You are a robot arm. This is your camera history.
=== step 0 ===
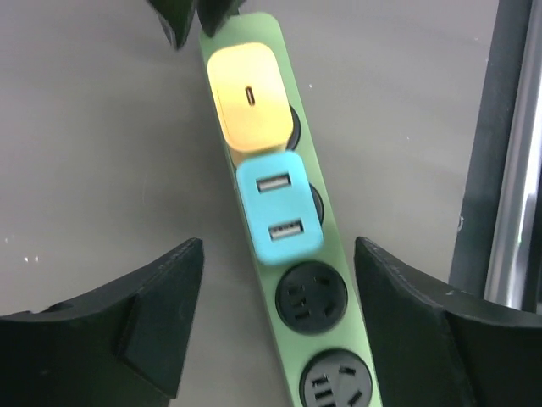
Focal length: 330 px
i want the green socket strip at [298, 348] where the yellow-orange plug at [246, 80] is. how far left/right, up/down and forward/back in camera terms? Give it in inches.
0.9 to the left, then 4.7 up, then 1.5 back
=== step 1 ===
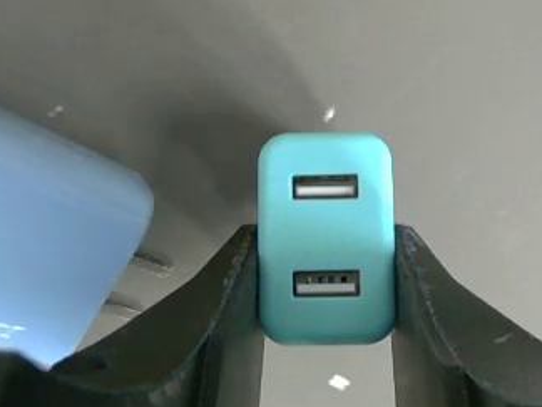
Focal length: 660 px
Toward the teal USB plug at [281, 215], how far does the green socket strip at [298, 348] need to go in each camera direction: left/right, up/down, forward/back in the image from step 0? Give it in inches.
0.4 to the left, then 2.7 up, then 1.7 back
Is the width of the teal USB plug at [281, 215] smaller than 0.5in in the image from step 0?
no
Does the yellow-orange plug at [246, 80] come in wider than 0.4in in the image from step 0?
yes
